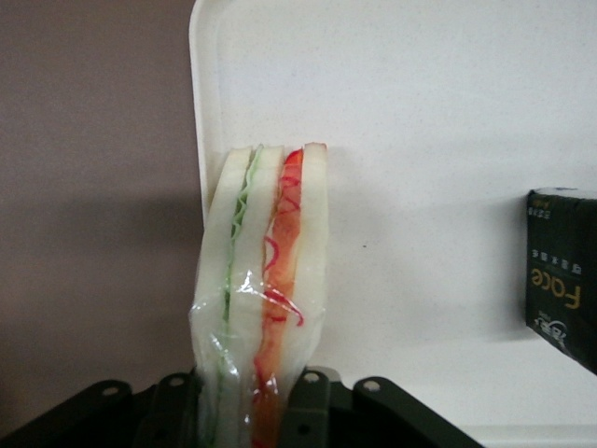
**Question:** How much distance separates the camera from the wrapped sandwich near x=266, y=290?
a: 9.0 inches
b: 16.8 inches
c: 4.8 inches
**Answer:** c

**Question:** Tell me the distance between the spot at pixel x=199, y=435 and the wrapped sandwich near x=266, y=290.
a: 2.0 inches
b: 0.6 inches
c: 1.1 inches
**Answer:** a

**Question:** The spot at pixel x=154, y=21 is how far from the camera?
a: 2.5 inches
b: 1.5 inches
c: 7.1 inches
d: 4.2 inches
**Answer:** c

**Question:** What distance separates the spot at pixel x=349, y=118 from the camera?
a: 7.2 inches
b: 2.4 inches
c: 1.4 inches
d: 4.2 inches
**Answer:** a

**Question:** Which one is more distant from the lens: the spot at pixel x=199, y=435 or the spot at pixel x=187, y=309?
a: the spot at pixel x=187, y=309
b: the spot at pixel x=199, y=435
**Answer:** a

